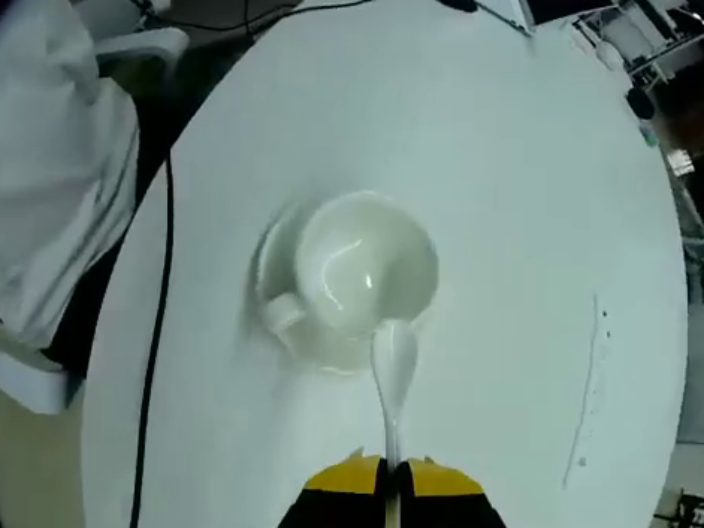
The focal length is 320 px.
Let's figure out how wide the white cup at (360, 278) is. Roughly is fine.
~9 cm

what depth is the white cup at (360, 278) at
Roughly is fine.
~25 cm

